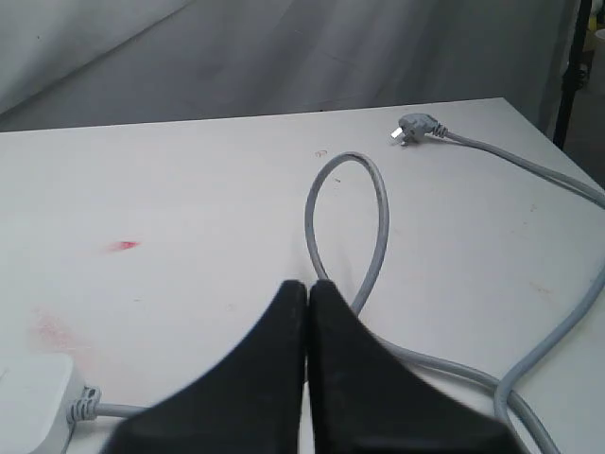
<question>What's the straight-line gap from fingertip to the power strip?
1: 32.3 cm 2: 22.5 cm</question>
<answer>2</answer>
